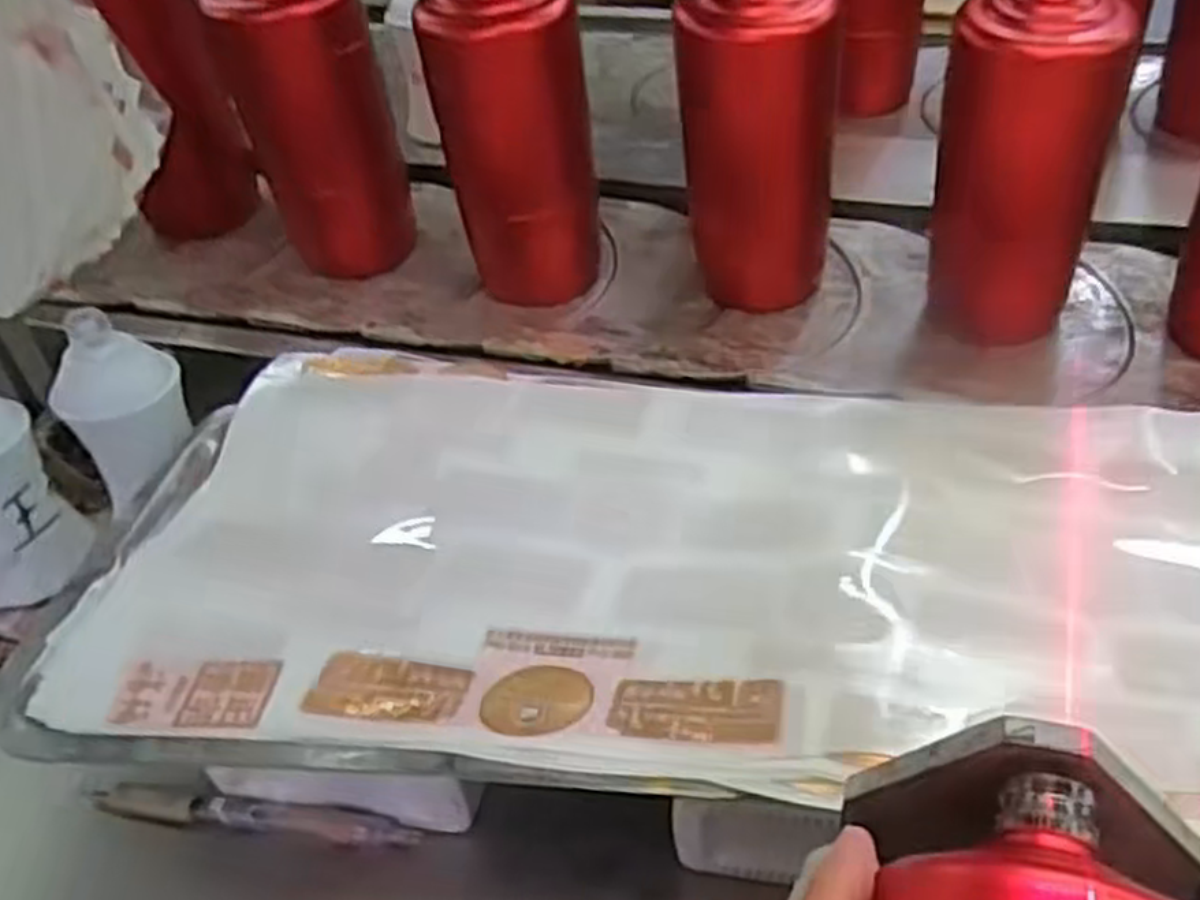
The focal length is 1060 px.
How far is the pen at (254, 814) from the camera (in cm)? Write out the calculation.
Edges: (89, 795), (420, 835)
True size across the line of sight ≈ 13.0 cm
Apparent size = √((420 − 89)² + (835 − 795)²) = 333 px
Distance = focal length × true size ÷ apparent size = 1060 × 13.0 ÷ 333 = 41.4 cm
